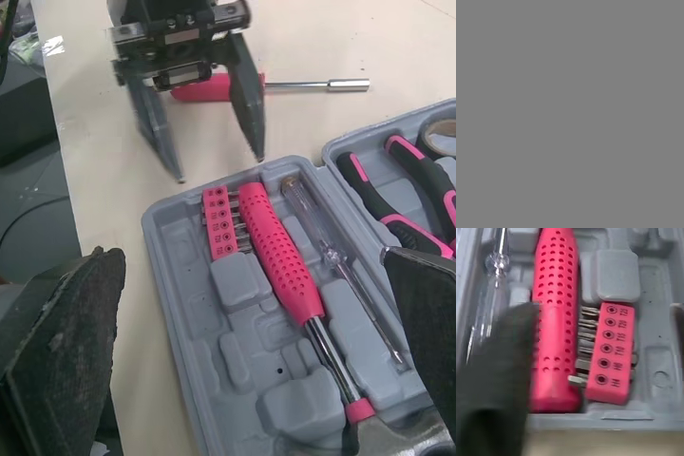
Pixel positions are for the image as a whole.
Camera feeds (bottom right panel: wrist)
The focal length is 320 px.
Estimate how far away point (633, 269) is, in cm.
16.5
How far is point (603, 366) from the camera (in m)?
0.136
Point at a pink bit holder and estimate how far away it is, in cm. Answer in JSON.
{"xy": [607, 348], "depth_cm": 14.2}
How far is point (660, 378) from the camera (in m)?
0.150
